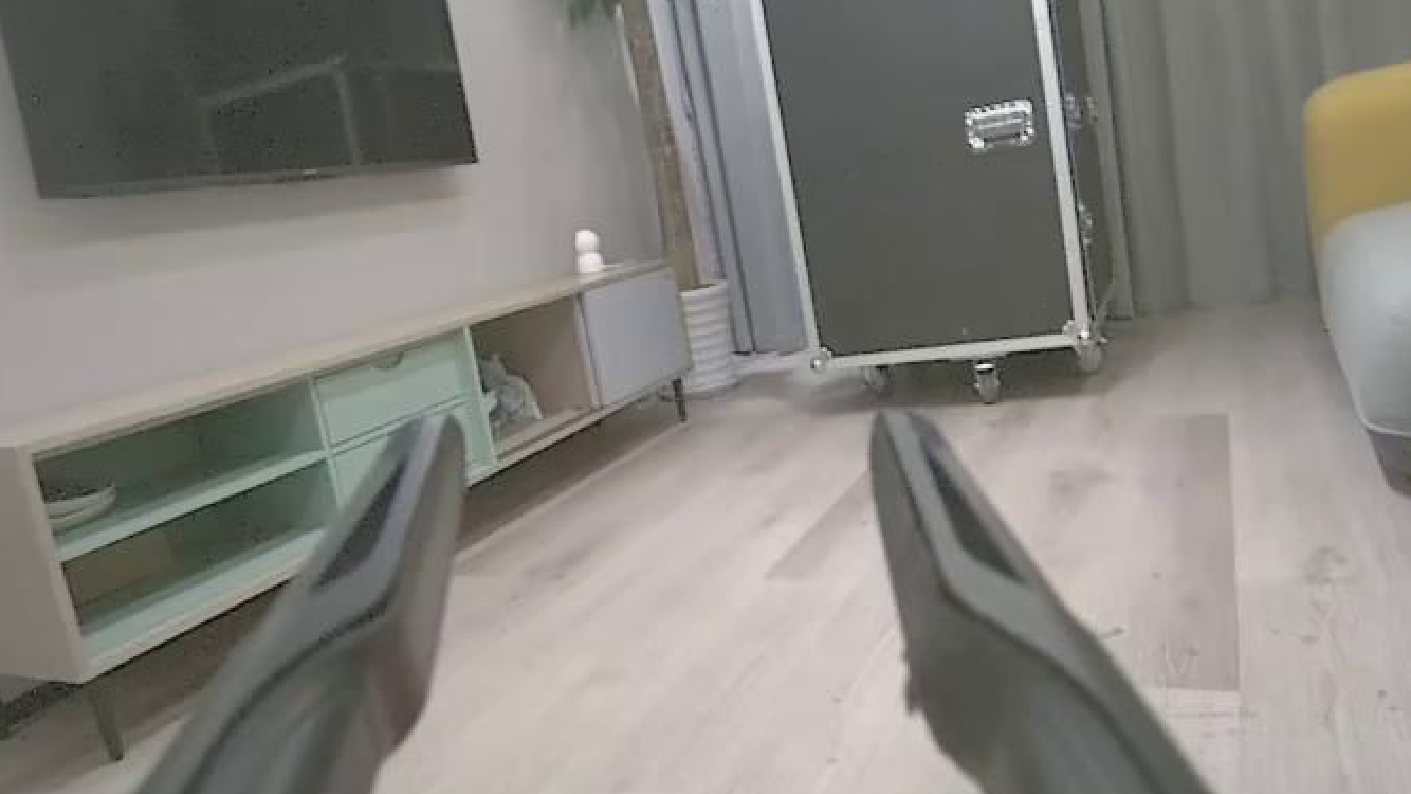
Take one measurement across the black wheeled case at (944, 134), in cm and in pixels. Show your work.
Real size ≈ 75.9 cm
Edge pixels: (776, 166), (1077, 109)
Size in pixels = √((1077 - 776)² + (166 - 109)²) = 306 px
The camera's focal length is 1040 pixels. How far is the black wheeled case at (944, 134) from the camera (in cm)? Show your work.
Depth = focal length × real size / size in pixels = 1040 × 75.9 / 306 = 258.0 cm
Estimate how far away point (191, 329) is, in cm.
217.6
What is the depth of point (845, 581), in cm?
173.5
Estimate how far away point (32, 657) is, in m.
1.59
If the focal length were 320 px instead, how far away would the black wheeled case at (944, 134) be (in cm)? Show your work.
Depth = focal length × real size / size in pixels = 320 × 75.9 / 306 = 79.4 cm
